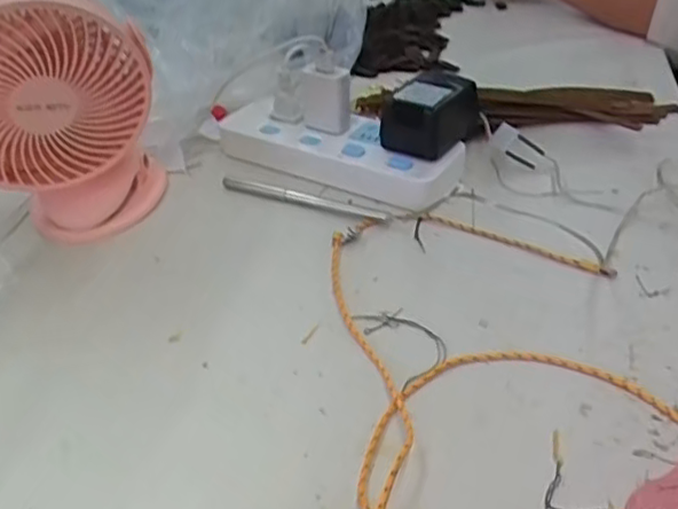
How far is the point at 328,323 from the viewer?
425 mm

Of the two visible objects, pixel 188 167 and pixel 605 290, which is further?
pixel 188 167

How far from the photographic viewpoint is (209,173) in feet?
1.910

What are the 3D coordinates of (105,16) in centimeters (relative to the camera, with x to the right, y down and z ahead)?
(-15.2, -15.5, 44.7)

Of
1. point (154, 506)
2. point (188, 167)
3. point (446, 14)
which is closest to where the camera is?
point (154, 506)

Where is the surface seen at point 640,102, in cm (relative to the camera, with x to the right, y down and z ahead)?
(26.8, -13.5, 60.6)

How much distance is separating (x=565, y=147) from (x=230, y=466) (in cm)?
37.5

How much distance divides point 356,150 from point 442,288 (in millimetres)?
149

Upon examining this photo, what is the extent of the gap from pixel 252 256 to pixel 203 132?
176mm

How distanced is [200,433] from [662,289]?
0.976ft

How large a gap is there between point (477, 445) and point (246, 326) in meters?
0.164

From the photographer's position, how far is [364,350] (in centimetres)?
40.6

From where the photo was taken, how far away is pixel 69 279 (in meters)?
0.475

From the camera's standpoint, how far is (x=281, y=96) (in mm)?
588

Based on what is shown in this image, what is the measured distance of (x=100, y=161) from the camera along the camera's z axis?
19.66 inches

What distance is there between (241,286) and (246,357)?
0.069 m

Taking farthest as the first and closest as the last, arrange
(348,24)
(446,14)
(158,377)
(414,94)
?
(446,14), (348,24), (414,94), (158,377)

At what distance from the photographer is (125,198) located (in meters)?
0.539

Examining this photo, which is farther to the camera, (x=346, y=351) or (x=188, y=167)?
(x=188, y=167)

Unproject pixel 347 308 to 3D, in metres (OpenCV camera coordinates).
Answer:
(0.005, 0.035, 0.433)

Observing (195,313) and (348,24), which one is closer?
(195,313)

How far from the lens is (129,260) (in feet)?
1.625

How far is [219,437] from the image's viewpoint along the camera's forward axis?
1.187ft
